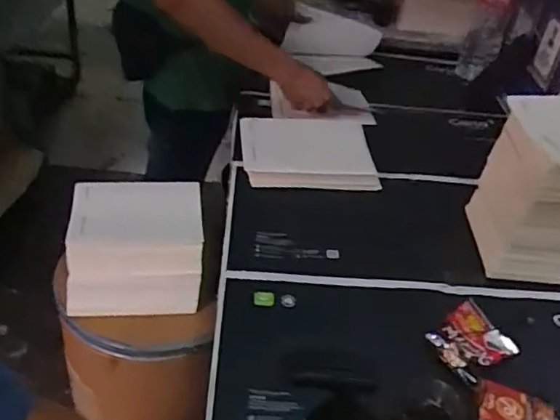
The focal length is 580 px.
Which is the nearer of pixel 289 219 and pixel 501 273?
pixel 501 273

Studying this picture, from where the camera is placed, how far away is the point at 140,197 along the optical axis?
1097 millimetres

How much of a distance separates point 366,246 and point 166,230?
0.368 metres

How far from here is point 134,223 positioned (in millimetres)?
1079

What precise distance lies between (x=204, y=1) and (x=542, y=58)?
76.4cm

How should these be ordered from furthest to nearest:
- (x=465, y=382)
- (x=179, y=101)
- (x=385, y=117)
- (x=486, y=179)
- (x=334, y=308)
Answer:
(x=179, y=101)
(x=385, y=117)
(x=486, y=179)
(x=334, y=308)
(x=465, y=382)

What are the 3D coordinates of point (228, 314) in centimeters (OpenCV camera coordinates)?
(-7.0, 14.0, 77.8)

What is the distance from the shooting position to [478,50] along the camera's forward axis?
4.952 ft

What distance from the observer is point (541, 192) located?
779mm

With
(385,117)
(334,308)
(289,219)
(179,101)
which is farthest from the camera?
(179,101)

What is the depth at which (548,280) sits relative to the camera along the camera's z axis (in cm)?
86.0

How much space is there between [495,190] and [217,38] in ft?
2.037

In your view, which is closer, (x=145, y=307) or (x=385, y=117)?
(x=145, y=307)

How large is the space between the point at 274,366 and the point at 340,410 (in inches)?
3.77

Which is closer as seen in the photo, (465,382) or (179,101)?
(465,382)

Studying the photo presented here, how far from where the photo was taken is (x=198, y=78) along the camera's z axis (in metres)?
1.381

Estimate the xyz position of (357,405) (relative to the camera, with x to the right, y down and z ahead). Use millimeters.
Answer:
(88, 222, 659)

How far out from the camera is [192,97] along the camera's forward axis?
1.435m

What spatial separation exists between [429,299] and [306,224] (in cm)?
34.9

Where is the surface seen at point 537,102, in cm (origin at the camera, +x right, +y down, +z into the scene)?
(37.2, -15.6, 83.8)

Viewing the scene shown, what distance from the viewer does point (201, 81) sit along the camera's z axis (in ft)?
4.529

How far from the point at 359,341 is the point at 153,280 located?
0.451 m

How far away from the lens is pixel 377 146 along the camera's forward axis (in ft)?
4.310
